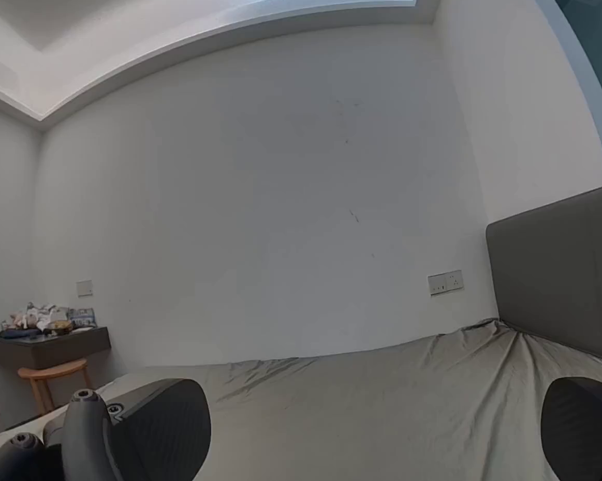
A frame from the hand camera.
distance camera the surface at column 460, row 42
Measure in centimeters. approx. 114.8 centimeters
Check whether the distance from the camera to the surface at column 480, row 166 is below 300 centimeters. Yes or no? yes
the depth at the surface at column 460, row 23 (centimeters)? approx. 107.6 centimeters
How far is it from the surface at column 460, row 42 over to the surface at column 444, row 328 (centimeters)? approx. 151.1 centimeters
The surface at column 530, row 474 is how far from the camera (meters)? approx. 0.280 meters
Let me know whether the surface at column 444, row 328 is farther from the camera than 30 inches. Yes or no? yes
